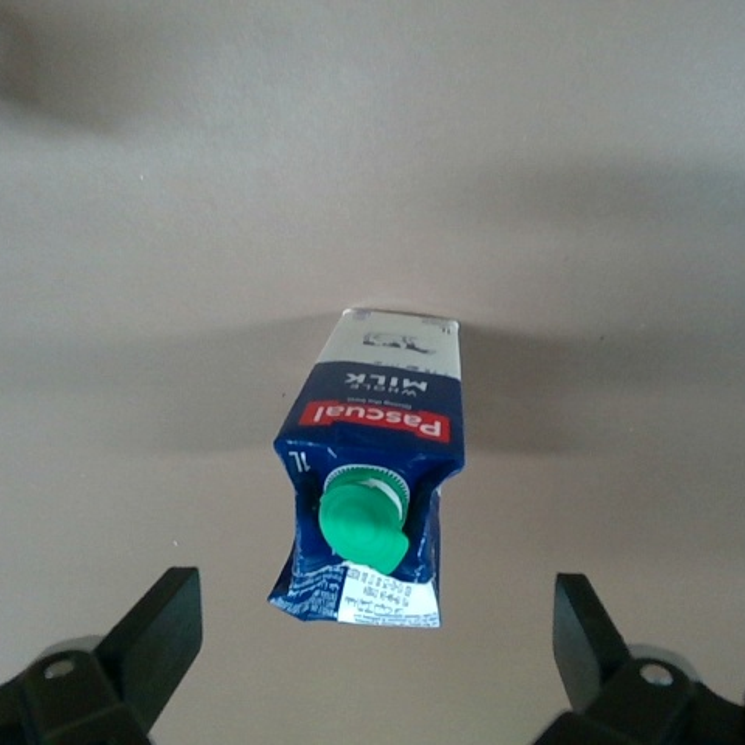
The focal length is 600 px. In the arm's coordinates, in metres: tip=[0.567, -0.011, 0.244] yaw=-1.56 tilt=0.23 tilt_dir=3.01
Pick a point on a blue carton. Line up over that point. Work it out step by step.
Blue carton: at (368, 443)
Spot straight below the gripper: (388, 529)
Gap right in the picture ~ -0.008 m
Gap up in the picture ~ 0.022 m
Picture right, in the arm's axes = (cos(yaw), sin(yaw)) = (cos(-1.56), sin(-1.56)) = (0.011, -1.000)
Picture up, in the arm's axes = (-sin(yaw), cos(yaw)) = (1.000, 0.011)
Move = gap right * picture right + gap up * picture up = -0.008 * (0.011, -1.000) + 0.022 * (1.000, 0.011) = (0.022, 0.008) m
Goal = tip + move = (0.567, -0.011) + (0.022, 0.008) = (0.589, -0.003) m
Length of the move = sqrt(0.022**2 + 0.008**2) = 0.023 m
Lined up before the move (within 0.02 m)? 0.023 >= 0.02, so no
